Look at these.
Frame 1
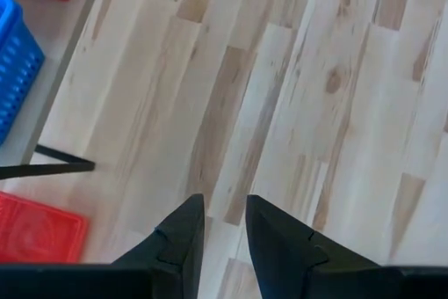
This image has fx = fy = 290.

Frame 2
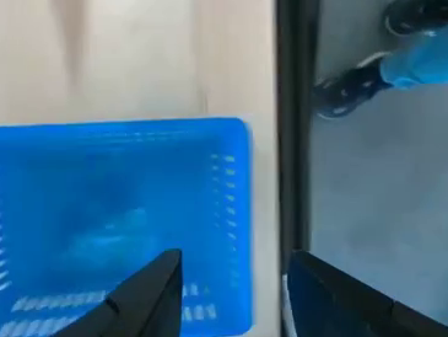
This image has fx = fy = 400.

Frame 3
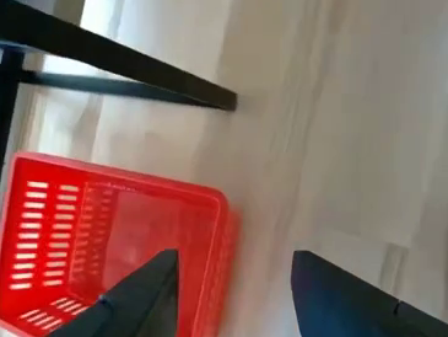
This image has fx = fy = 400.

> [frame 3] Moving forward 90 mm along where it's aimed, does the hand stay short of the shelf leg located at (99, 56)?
no
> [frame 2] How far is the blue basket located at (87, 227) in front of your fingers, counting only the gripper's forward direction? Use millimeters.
around 134 mm
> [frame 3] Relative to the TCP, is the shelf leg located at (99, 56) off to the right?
no
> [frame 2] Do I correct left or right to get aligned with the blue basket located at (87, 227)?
left
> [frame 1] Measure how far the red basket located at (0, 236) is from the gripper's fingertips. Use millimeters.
around 382 mm
